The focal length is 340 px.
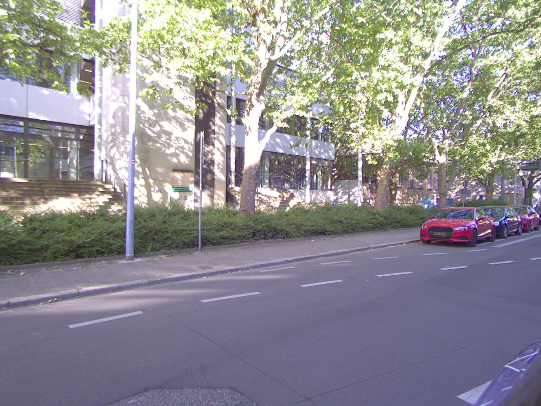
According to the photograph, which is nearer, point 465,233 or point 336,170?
point 465,233

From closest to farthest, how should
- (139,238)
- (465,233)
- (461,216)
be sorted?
(139,238), (465,233), (461,216)

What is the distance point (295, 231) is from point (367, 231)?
4.44 metres

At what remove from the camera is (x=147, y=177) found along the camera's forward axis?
16407 millimetres

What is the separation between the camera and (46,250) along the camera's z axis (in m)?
6.94

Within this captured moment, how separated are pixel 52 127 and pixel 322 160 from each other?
23505 millimetres

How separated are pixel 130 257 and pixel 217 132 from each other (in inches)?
500

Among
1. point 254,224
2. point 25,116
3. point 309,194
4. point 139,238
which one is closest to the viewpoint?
point 139,238

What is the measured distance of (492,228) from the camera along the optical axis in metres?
14.0

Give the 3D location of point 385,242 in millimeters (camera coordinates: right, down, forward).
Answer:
(4191, 1389, 12646)

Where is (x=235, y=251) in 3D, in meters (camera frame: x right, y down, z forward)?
(-0.97, 1.31, 9.29)

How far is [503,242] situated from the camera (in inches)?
528

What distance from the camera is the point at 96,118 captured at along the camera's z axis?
1557 cm

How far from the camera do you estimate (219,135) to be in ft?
63.9

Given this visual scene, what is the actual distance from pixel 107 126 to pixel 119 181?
2.78 meters

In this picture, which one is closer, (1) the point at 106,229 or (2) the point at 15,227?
(2) the point at 15,227

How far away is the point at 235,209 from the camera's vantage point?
12.3m

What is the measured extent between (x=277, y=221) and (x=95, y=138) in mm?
9991

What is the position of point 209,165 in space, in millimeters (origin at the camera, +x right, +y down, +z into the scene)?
(-3501, -2035, 18981)

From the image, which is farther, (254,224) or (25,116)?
(25,116)

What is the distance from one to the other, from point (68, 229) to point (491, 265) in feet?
33.5

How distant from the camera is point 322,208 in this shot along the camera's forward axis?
51.3ft

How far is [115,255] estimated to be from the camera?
774 centimetres
